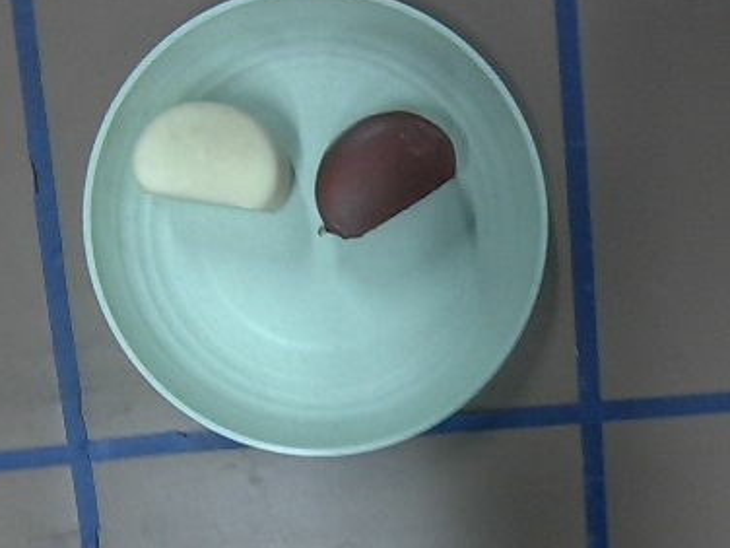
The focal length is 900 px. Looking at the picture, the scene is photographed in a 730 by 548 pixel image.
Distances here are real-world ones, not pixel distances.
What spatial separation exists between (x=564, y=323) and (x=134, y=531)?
8.93 inches

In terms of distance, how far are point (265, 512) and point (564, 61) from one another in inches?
9.83

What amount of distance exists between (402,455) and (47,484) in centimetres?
17.1

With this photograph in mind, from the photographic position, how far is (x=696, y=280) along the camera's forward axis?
409 millimetres

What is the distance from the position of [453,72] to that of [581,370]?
0.480 feet

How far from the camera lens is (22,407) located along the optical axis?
0.43 metres

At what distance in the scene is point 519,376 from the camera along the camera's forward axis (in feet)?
1.36

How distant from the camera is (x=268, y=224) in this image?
41.4 centimetres

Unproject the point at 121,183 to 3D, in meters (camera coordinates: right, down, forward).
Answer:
(-0.108, -0.040, 0.405)

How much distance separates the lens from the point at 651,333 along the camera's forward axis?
0.41 meters

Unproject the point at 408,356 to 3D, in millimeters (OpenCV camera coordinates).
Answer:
(20, 38, 411)

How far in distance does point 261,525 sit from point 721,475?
0.22 m

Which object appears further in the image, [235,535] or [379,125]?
[235,535]

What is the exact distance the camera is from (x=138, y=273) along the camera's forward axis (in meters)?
0.41

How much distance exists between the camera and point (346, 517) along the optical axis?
421 mm

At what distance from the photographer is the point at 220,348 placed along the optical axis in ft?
1.36

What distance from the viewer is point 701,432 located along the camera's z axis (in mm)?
412

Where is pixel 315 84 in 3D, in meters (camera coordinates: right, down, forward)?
(-0.022, -0.084, 0.410)

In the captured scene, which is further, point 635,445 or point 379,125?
point 635,445

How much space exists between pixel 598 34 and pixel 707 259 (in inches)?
4.43

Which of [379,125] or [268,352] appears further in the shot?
[268,352]
